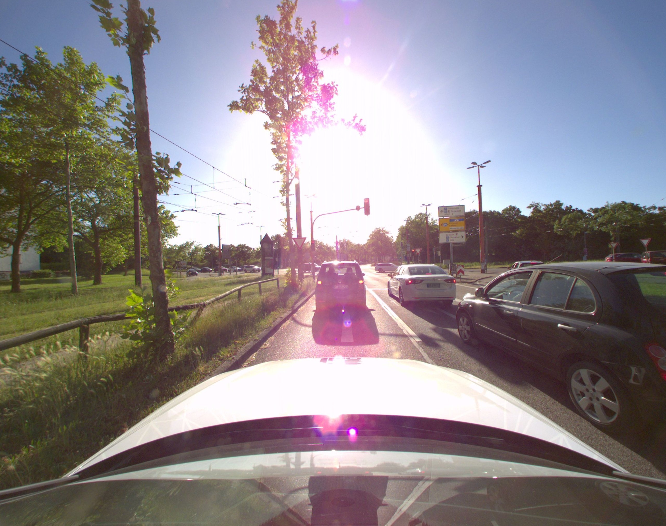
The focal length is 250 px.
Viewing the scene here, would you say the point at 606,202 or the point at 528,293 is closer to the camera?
the point at 528,293

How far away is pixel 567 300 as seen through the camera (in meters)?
3.12

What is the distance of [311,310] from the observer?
330 inches

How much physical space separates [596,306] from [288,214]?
37.8 ft

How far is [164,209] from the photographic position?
96.2 ft

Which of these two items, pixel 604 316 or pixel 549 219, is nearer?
pixel 604 316

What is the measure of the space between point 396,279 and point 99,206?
2983 centimetres

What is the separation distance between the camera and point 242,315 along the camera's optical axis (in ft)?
21.5

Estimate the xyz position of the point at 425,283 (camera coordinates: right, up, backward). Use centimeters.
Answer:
(301, -68, -817)

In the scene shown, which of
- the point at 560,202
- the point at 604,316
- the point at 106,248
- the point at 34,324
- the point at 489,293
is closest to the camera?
the point at 604,316

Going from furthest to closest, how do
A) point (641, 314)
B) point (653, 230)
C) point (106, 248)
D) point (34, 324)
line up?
point (653, 230)
point (106, 248)
point (34, 324)
point (641, 314)

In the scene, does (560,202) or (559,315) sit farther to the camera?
(560,202)

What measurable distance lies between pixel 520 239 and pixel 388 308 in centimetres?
6709

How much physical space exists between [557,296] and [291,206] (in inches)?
433

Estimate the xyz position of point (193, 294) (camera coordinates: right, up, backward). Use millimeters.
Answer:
(-7136, -1607, -12997)

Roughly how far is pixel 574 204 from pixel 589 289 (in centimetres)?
7888

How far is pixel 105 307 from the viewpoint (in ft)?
28.9

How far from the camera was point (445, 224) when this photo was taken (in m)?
22.0

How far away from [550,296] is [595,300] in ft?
2.57

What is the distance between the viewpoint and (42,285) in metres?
28.6

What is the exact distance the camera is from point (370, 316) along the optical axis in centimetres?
797

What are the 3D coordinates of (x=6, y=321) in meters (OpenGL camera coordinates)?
(-9.52, -1.69, -7.49)

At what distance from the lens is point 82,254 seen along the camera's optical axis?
35766 millimetres
